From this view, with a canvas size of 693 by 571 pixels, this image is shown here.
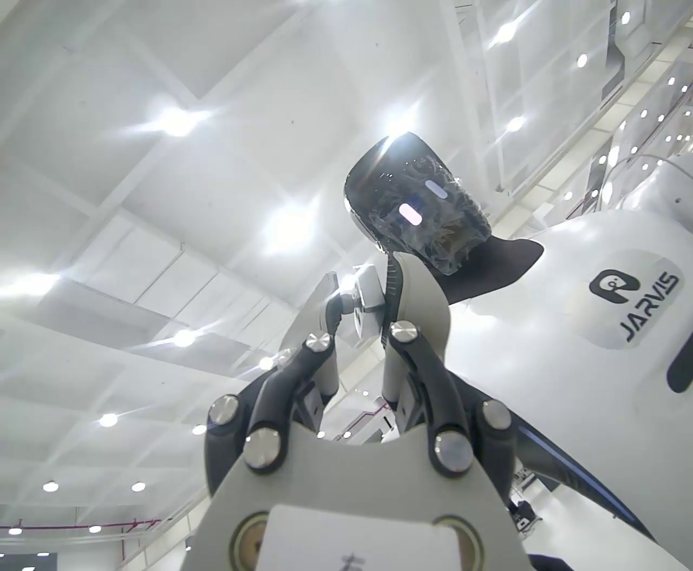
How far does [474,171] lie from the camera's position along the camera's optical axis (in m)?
4.384

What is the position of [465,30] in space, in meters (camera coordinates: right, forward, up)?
(1.348, 3.089, 3.056)

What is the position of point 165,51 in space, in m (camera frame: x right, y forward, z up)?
(-1.758, 2.137, 2.030)

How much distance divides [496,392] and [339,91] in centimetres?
369.8

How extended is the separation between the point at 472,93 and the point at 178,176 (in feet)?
13.187

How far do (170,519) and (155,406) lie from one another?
3.406 meters

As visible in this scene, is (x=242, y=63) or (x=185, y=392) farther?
(x=185, y=392)

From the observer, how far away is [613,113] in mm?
4388

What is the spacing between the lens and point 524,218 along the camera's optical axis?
4806 mm

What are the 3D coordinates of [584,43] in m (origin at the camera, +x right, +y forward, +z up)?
(3.592, 3.762, 3.659)

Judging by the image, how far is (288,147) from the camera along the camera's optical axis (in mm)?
3206

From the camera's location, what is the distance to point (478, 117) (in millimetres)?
3828

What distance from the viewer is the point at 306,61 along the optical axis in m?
2.800

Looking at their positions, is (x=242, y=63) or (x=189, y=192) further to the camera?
(x=189, y=192)

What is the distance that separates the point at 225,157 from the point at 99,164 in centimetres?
123.0

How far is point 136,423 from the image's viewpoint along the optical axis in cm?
377.9

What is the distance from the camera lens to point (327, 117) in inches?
126.19

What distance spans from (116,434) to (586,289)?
589.4 cm

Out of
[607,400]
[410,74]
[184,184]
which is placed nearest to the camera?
[607,400]

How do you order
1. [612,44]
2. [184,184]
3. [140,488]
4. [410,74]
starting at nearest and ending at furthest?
[184,184] → [410,74] → [612,44] → [140,488]

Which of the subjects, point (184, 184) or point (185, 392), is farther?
point (185, 392)

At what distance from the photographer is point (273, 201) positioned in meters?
3.452

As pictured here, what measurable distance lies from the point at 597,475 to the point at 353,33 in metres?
3.911
